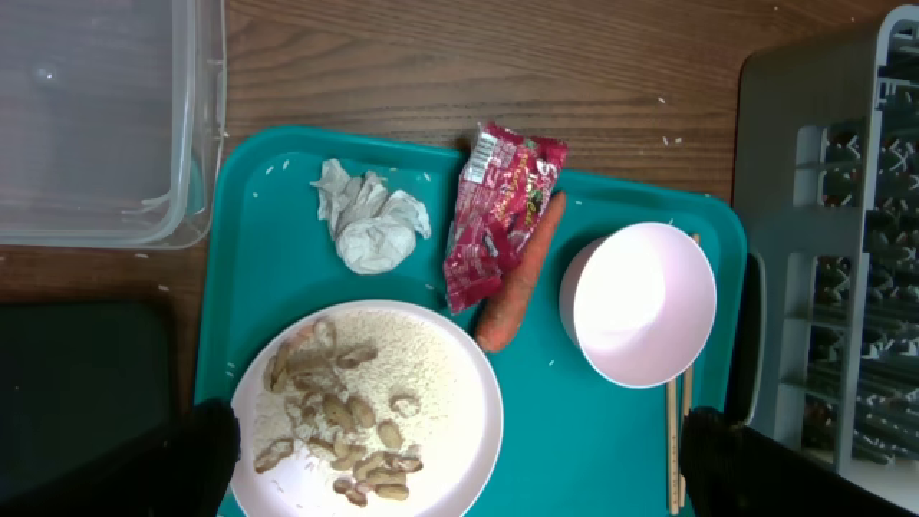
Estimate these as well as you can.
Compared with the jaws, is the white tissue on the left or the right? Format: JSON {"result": "left"}
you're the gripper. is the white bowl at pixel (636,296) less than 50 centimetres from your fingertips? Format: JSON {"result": true}
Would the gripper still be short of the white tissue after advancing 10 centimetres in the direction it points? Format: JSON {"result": true}
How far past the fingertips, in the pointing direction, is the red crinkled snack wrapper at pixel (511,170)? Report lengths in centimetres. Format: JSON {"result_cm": 24}
